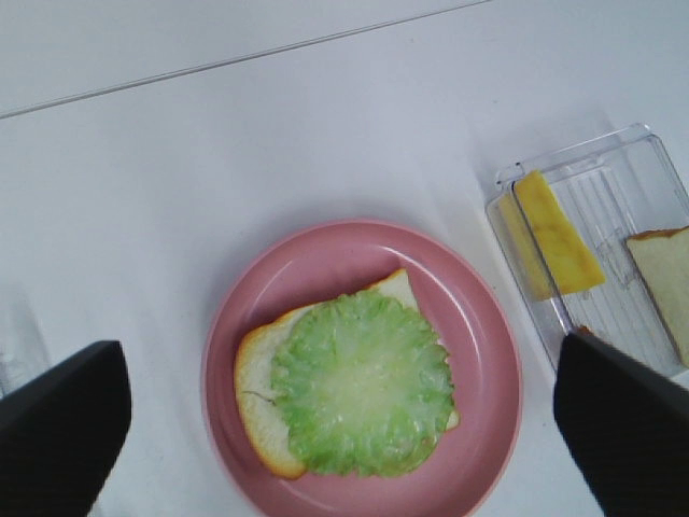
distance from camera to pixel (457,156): 417 mm.
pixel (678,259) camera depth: 385 mm.
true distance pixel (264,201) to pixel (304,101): 84 mm.
